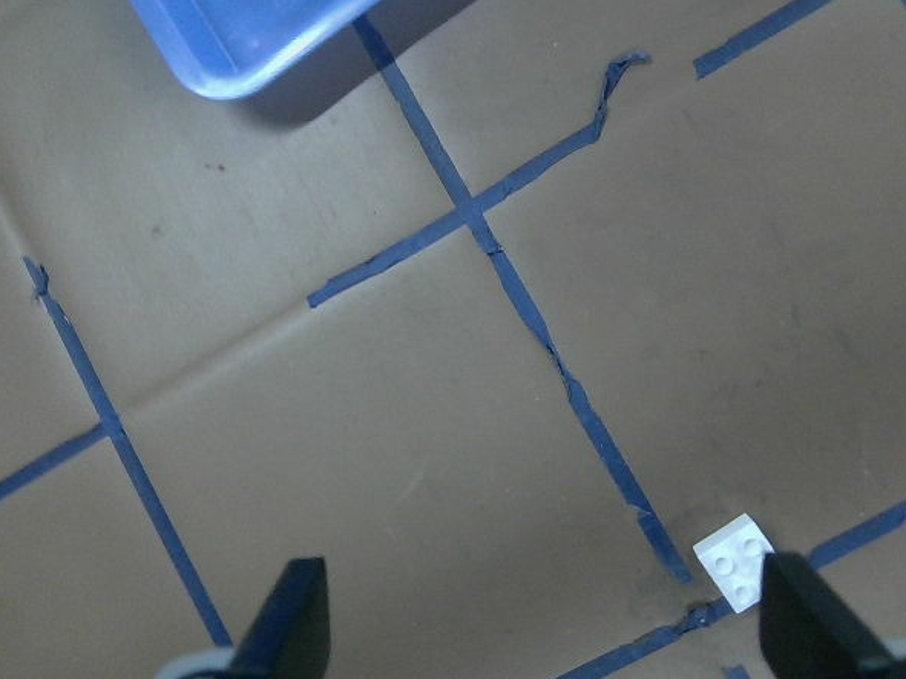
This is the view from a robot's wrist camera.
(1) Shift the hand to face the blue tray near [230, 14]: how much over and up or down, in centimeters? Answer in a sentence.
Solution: Move 15.7 cm to the left and 20.4 cm up to align with the blue tray near [230, 14].
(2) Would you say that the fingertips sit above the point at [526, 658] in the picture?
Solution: Yes.
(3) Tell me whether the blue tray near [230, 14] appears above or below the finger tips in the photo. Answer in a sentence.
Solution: The blue tray near [230, 14] appears above the finger tips in the photo.
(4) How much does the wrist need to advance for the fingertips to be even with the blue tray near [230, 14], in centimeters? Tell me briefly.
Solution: Roughly 25.8 cm.
